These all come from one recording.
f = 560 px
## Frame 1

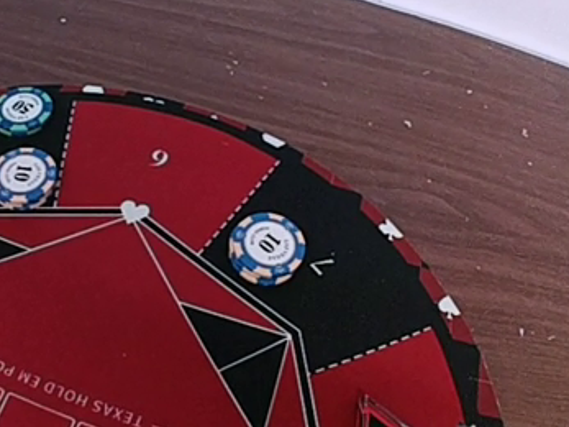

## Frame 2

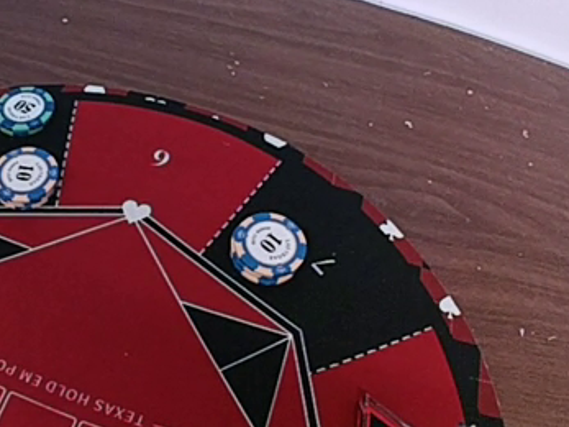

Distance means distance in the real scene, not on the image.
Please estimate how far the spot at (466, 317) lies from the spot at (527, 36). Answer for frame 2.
368 mm
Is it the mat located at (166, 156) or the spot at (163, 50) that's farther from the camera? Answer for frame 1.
It would be the spot at (163, 50).
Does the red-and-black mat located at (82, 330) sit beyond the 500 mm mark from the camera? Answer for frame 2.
No.
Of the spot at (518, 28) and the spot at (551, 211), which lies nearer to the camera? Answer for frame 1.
It's the spot at (551, 211).
